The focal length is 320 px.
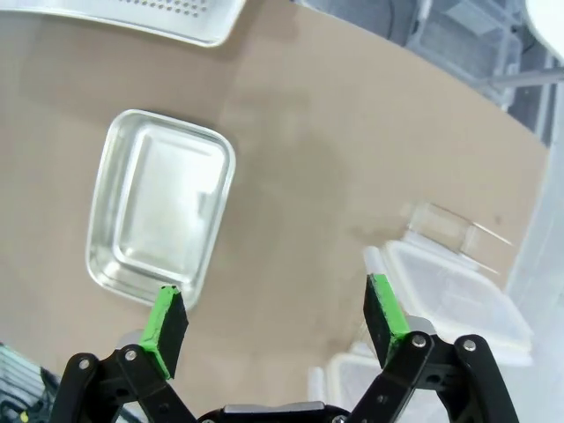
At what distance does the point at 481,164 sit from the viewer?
372 mm

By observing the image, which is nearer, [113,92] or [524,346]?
[524,346]

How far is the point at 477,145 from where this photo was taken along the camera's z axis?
36.8cm

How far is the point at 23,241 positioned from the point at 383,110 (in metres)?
0.48

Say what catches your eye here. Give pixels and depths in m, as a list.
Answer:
- lid (449,285): 0.296 m

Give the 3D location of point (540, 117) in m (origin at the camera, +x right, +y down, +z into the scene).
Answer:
(1.424, -0.558, 1.318)

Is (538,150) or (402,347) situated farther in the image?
(538,150)

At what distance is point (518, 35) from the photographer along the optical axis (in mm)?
1200

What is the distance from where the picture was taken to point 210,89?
0.31 m

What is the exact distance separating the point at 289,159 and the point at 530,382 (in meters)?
1.54

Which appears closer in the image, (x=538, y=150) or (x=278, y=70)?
(x=278, y=70)

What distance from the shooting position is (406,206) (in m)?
0.36

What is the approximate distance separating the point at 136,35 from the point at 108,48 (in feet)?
0.12

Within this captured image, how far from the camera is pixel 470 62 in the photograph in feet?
3.87

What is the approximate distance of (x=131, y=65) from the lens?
29.8cm

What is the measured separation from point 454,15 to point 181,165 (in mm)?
1505

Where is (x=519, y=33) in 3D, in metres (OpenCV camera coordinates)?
(1.280, -1.010, 1.196)

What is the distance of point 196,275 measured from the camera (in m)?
0.34
